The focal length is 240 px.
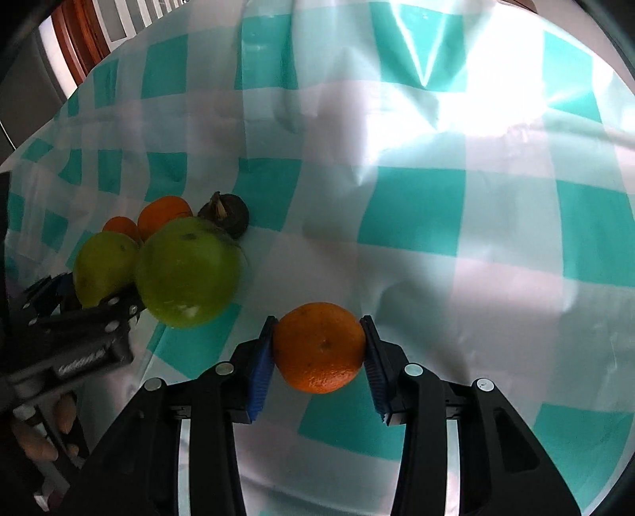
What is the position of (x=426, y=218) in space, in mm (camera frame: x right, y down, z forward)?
(56, -23, 118)

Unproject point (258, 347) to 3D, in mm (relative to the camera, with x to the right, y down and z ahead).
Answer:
(-24, 34, 93)

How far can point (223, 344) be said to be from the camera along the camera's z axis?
0.422 ft

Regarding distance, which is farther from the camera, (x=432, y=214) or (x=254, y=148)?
(x=254, y=148)

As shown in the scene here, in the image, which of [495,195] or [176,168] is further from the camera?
[176,168]

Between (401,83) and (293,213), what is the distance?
4.37 inches

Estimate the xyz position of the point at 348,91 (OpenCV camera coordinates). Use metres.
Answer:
(0.018, -0.102, 0.119)

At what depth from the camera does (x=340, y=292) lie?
0.135 m

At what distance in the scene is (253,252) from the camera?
0.158m

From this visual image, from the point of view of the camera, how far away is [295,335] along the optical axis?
0.098 metres

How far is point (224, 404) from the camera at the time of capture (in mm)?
63

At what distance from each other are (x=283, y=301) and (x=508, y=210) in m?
0.132

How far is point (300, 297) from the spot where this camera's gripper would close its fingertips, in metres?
0.022

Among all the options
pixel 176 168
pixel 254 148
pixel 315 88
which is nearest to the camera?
pixel 315 88

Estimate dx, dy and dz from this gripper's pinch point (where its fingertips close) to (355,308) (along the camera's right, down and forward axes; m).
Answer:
(0.019, -0.012, 0.001)

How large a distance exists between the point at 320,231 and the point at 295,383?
0.302 feet

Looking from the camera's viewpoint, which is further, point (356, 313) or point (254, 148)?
point (254, 148)

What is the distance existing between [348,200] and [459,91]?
0.099 metres

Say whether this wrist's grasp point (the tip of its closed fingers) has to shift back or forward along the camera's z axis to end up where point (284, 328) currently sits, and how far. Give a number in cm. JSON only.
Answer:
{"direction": "back", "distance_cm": 2.7}

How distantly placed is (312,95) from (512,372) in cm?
17.9

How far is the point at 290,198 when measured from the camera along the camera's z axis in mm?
167

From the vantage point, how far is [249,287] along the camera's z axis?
0.478 feet

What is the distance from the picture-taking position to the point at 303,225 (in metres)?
0.160

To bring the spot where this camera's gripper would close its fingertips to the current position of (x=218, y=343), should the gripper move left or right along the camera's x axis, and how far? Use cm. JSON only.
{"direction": "left", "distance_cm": 6.0}

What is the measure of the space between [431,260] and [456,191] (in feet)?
0.134

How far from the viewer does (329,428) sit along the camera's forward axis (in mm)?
102

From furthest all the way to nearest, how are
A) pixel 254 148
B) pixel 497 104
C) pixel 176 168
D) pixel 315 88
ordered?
pixel 176 168
pixel 254 148
pixel 315 88
pixel 497 104
